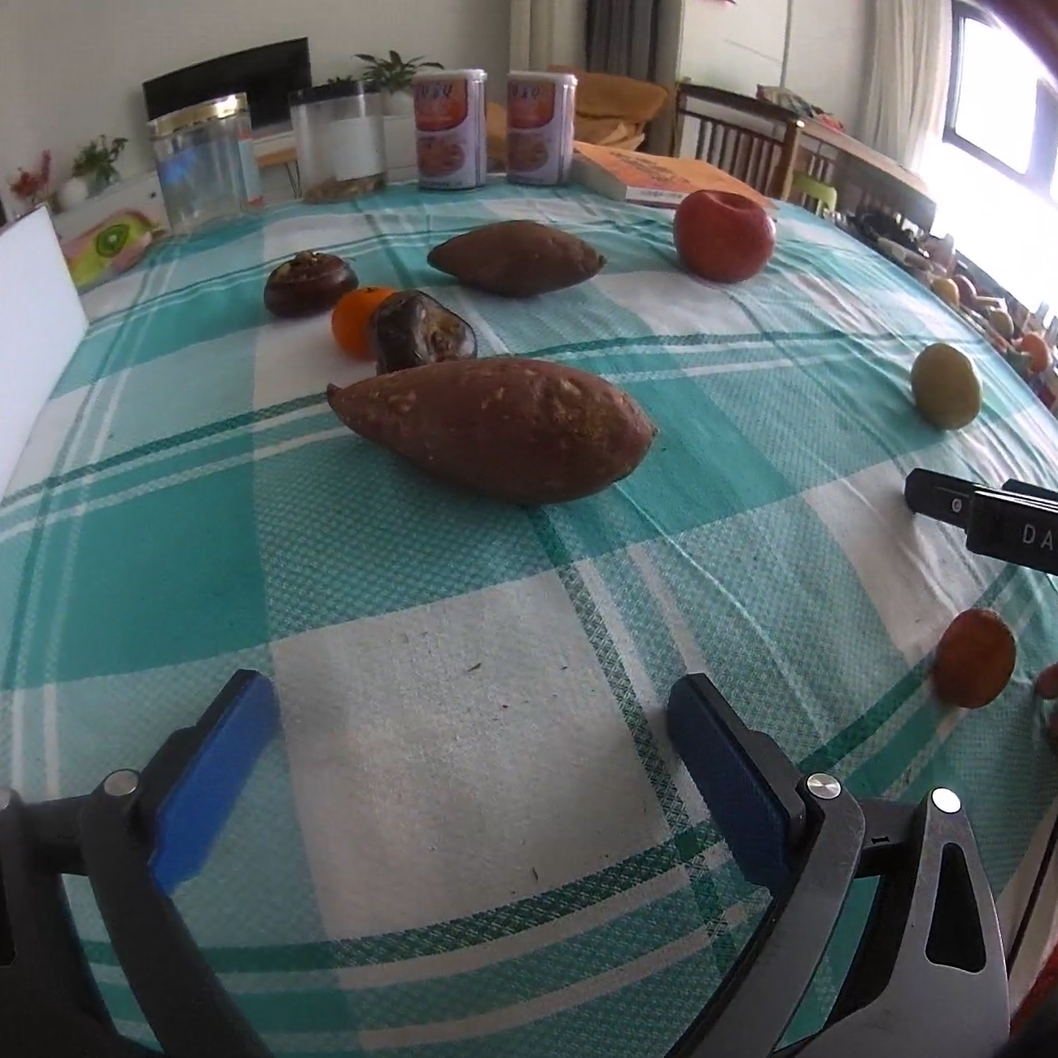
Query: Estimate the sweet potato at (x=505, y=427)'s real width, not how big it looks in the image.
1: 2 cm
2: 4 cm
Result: 2
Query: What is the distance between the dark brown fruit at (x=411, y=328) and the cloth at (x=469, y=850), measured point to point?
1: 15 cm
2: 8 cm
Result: 1
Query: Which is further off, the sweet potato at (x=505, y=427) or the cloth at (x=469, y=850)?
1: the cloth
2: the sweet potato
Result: 2
